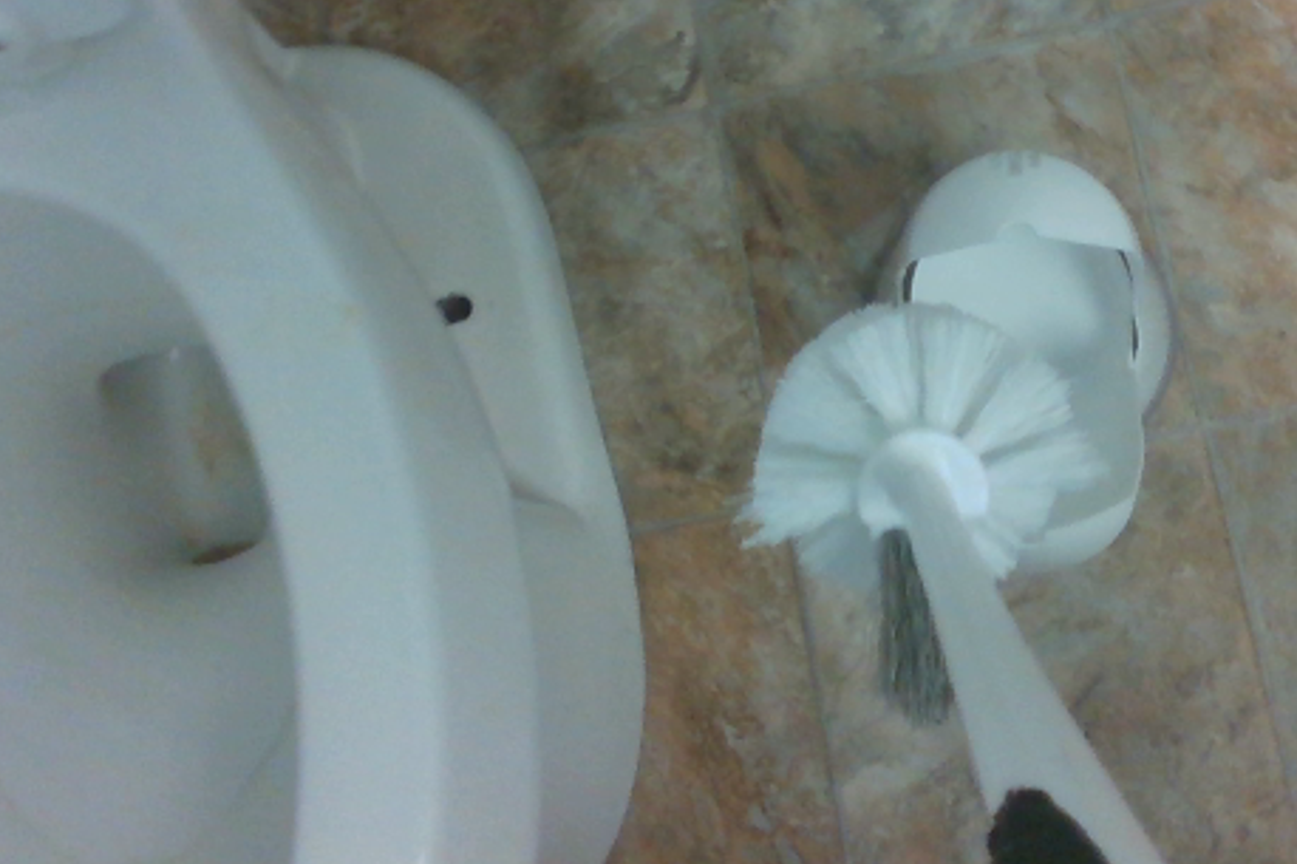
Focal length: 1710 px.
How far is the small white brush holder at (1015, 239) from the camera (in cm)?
63.3
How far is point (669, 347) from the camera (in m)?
0.826
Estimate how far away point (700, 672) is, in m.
0.793
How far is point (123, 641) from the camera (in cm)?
67.4
